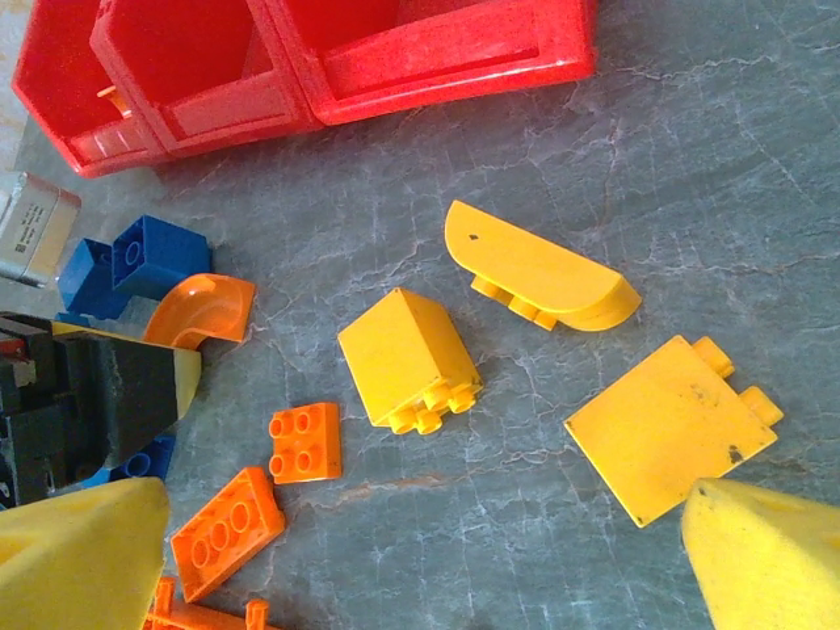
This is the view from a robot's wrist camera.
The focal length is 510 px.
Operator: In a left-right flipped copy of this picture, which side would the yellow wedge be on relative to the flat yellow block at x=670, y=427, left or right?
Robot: Right
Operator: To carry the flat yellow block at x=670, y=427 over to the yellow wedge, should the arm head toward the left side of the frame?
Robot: Yes
